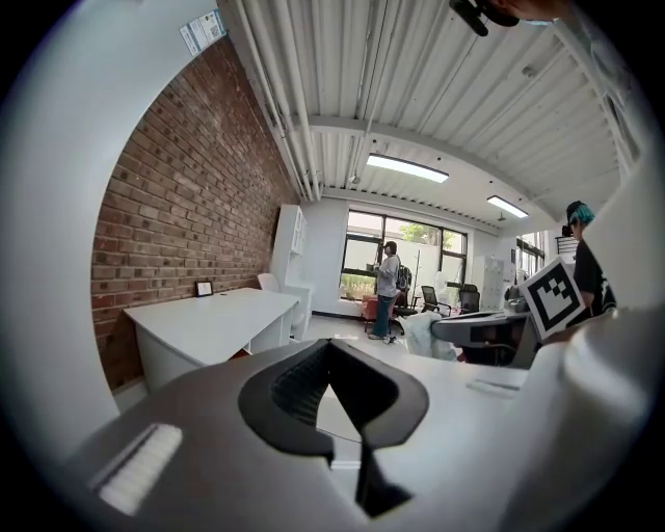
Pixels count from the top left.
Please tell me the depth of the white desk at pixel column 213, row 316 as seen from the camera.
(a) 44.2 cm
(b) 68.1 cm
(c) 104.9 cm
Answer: b
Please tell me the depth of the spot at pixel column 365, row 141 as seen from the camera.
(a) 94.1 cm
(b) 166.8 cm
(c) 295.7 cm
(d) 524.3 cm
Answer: b
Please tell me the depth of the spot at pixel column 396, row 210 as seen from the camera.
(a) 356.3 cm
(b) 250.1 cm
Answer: a
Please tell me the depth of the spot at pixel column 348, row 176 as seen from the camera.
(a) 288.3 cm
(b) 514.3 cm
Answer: a
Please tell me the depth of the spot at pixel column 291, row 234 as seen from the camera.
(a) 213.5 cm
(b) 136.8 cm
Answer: a
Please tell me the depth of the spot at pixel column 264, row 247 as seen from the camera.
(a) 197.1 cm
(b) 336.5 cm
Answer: a
